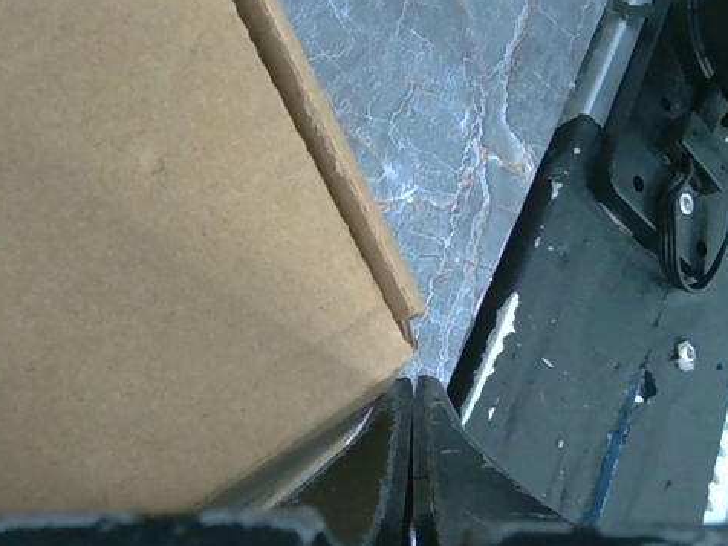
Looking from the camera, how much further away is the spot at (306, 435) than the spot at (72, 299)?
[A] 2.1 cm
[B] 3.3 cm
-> [A] 2.1 cm
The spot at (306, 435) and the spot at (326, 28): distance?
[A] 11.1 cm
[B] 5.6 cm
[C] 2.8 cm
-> [A] 11.1 cm
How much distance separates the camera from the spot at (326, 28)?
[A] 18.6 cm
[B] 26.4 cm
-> [A] 18.6 cm
